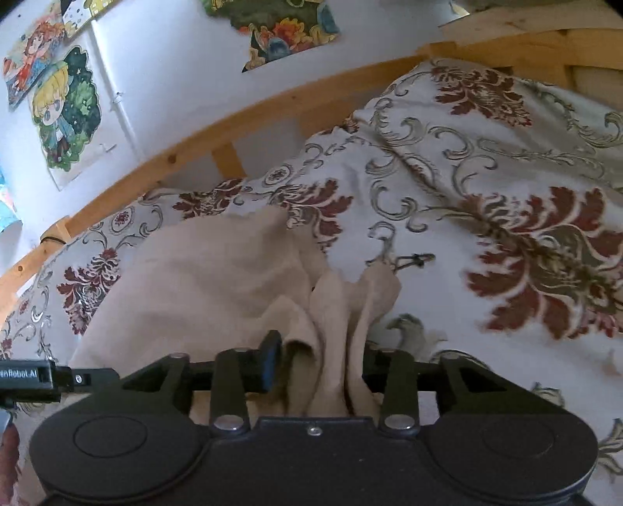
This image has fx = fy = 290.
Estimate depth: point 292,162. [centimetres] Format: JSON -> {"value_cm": 52.9}
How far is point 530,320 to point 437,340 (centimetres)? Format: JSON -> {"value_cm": 6.5}
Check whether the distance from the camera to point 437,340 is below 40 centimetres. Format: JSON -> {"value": true}
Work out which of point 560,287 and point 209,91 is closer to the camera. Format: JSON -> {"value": "point 560,287"}
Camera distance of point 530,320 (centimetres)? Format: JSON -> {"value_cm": 14.5}
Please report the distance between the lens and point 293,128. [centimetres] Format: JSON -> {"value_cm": 55.8}
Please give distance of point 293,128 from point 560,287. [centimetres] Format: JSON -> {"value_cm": 55.5}
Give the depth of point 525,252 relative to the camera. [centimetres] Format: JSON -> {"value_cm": 18.8}
